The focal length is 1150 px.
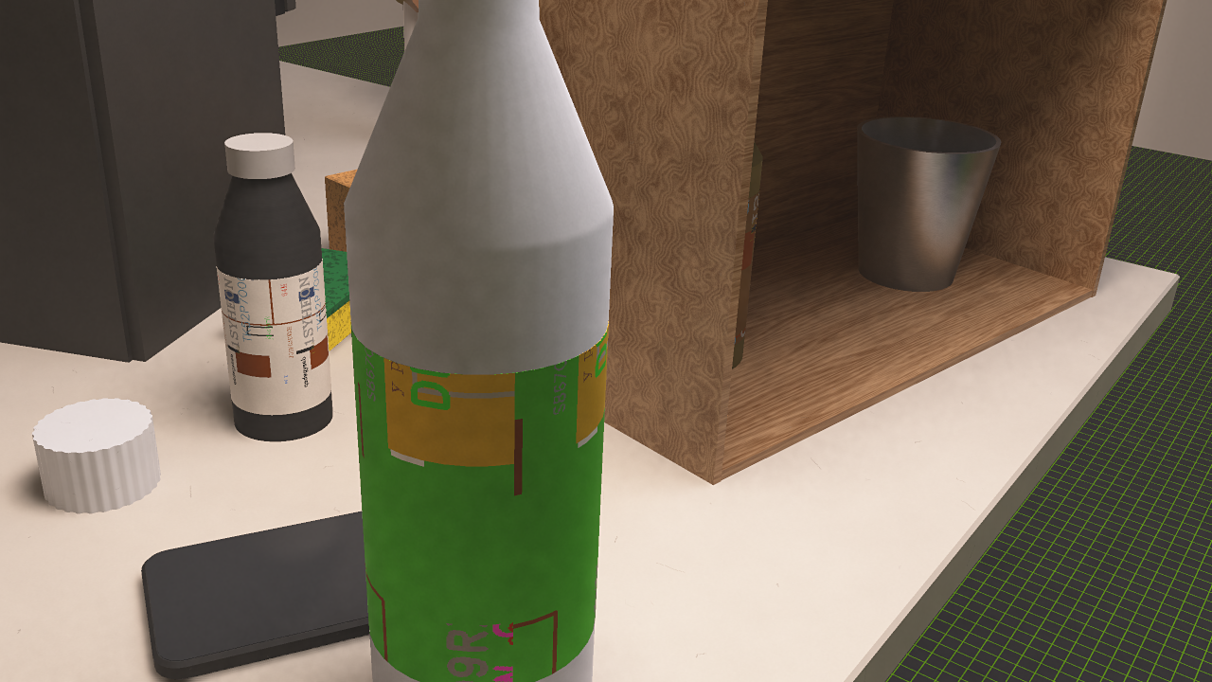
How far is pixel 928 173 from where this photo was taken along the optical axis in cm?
71.2

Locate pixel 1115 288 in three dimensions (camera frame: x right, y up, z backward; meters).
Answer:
(0.352, 0.036, -0.792)

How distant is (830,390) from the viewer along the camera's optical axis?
62.4cm

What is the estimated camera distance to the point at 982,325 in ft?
2.337

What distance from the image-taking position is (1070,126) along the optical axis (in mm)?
756

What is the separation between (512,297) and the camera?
30.1 cm

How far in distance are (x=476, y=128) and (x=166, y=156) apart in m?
0.396

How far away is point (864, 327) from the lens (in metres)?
0.702

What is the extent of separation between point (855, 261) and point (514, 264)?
21.46 inches

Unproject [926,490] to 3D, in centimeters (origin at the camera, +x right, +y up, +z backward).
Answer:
(15.3, -7.1, -54.6)

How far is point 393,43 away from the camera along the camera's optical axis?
597.2 cm

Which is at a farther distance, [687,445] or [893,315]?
[893,315]

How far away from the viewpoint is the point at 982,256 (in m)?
0.824

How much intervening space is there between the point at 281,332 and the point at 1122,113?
0.535 metres

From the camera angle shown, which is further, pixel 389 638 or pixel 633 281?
pixel 633 281

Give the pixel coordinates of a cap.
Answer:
(97, 455)

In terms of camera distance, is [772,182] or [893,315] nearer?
[893,315]

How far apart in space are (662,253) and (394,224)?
0.244 m
